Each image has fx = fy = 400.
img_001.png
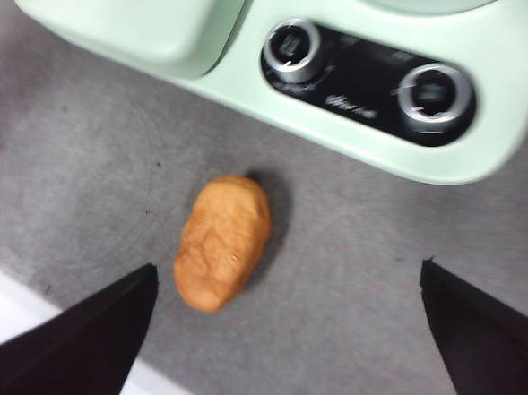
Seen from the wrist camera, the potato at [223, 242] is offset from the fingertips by 4.3 cm to the left.
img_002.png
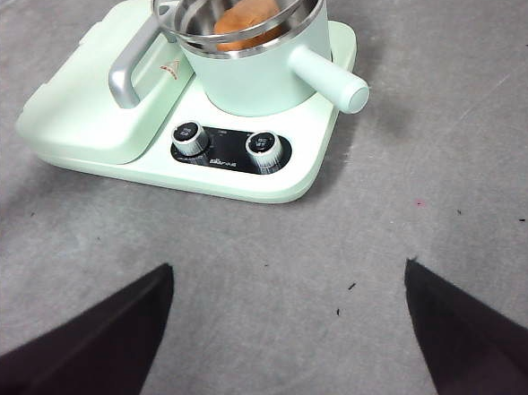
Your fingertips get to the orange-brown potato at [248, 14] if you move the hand 4.0 cm to the left, 7.8 cm up and 32.4 cm forward.
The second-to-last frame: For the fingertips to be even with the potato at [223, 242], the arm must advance 12.7 cm.
